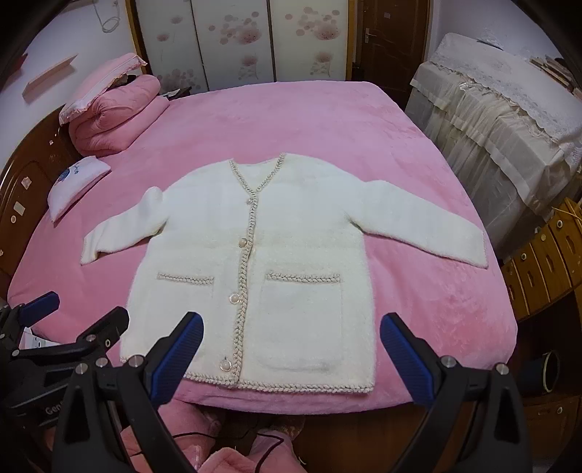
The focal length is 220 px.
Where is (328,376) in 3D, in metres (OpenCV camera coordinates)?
(0.063, 0.216, 0.333)

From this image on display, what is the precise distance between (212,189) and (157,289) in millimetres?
316

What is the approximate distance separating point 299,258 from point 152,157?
2.684 ft

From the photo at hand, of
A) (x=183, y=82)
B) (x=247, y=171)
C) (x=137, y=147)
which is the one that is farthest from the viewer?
(x=183, y=82)

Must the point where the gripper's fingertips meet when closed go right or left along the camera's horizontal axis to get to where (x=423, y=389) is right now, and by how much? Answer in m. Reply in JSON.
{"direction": "right", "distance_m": 0.051}

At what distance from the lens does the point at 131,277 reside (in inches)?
18.00

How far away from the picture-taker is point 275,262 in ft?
1.502

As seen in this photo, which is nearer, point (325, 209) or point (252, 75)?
point (325, 209)

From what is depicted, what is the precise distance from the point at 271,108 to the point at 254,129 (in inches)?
9.09

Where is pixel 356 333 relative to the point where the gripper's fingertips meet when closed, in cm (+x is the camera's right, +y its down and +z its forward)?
(11.7, 11.5, 24.4)

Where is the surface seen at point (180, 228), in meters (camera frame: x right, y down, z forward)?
(-0.284, -0.053, 0.521)

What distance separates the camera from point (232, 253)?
47.1 centimetres

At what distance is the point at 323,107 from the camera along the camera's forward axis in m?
0.907

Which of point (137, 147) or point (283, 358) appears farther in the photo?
point (137, 147)

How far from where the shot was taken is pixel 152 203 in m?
0.555

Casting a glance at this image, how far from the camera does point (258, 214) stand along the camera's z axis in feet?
1.743

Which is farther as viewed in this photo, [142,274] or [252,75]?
[252,75]

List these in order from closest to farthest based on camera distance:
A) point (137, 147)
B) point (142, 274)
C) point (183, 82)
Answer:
point (142, 274) < point (137, 147) < point (183, 82)

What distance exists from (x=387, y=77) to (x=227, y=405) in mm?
3215

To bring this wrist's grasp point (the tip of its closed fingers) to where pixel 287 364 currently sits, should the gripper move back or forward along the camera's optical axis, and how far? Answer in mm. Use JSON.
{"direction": "forward", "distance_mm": 217}

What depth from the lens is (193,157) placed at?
0.732 metres

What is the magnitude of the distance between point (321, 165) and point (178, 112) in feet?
3.512

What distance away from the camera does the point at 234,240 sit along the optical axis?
492 mm

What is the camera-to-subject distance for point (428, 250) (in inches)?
17.71

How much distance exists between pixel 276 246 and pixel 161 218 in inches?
13.27

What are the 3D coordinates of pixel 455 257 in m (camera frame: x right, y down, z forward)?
(0.394, 0.020, 0.431)

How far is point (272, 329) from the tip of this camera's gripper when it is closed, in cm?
27.8
